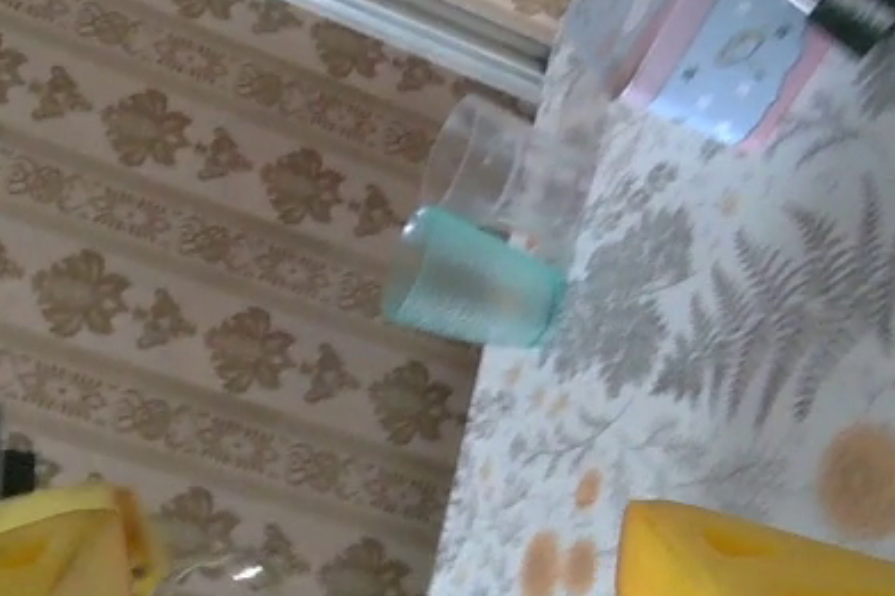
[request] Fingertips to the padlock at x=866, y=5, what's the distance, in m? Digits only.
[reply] 0.354
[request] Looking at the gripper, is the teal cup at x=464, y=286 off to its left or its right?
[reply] right
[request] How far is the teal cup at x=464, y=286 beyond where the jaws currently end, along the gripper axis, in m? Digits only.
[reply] 0.399
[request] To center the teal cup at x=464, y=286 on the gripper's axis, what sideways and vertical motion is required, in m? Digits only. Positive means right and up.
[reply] [0.063, -0.197]
